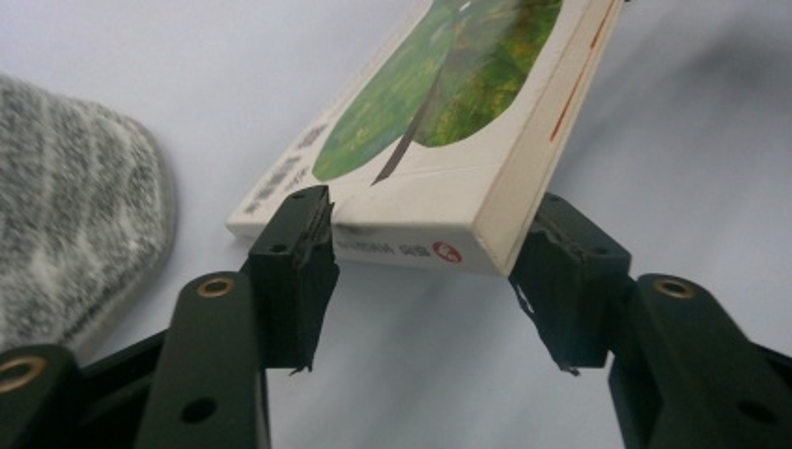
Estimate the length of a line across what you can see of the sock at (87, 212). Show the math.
True size ≈ 9.2 cm
Endpoints: (87, 101), (87, 339)
Size in the image = 339 − 101 = 238 px
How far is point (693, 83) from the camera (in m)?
0.235
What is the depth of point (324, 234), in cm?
9.7
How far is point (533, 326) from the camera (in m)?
0.170
